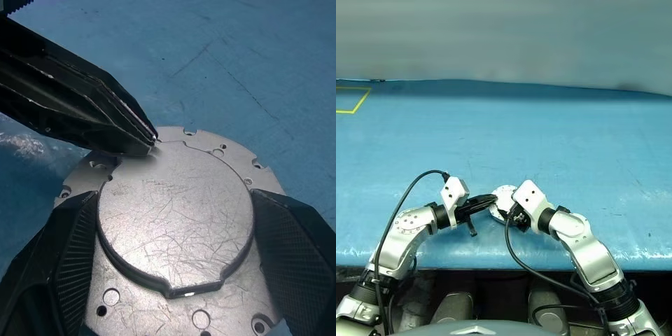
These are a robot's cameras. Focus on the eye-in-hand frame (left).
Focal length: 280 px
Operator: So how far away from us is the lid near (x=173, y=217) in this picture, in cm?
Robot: 9.5
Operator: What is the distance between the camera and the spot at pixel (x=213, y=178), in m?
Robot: 0.107
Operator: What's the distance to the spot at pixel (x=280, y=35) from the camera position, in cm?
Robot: 25.4
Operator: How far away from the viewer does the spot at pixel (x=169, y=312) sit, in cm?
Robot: 8.0
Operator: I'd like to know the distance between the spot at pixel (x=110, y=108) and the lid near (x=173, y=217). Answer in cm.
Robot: 4.4
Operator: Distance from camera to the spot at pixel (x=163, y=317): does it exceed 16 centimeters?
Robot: no
